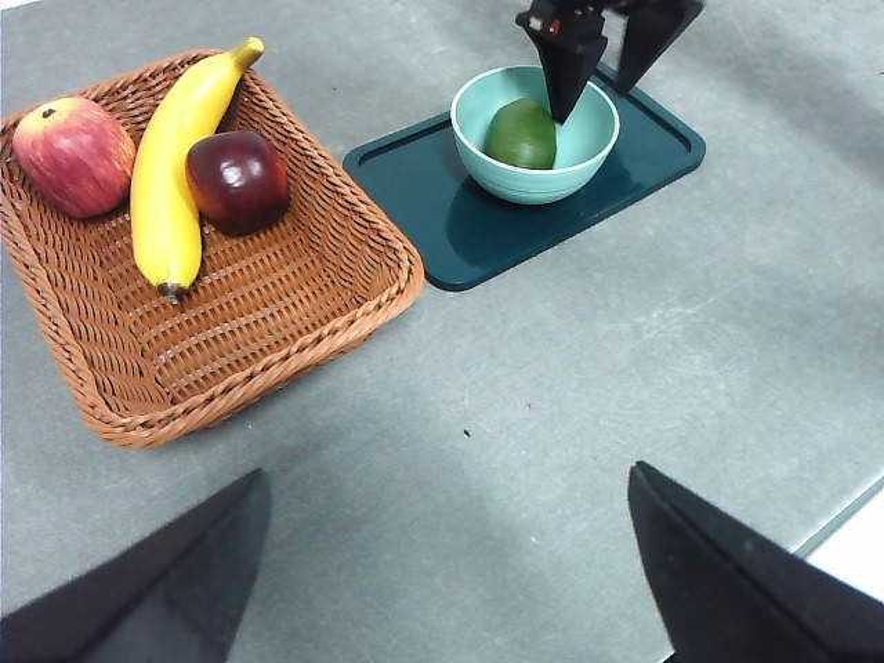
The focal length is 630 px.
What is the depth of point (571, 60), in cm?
41.8
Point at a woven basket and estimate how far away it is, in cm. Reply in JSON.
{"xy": [286, 296], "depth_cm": 41.9}
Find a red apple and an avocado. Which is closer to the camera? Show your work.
Red apple: at (75, 152), depth ≈ 40.0 cm
Avocado: at (520, 138), depth ≈ 45.3 cm
Compare the depths: 40.0 < 45.3
Closer to the camera: red apple
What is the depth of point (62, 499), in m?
0.348
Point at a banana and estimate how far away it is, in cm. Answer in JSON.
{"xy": [167, 242], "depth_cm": 39.3}
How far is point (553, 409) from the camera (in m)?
0.384
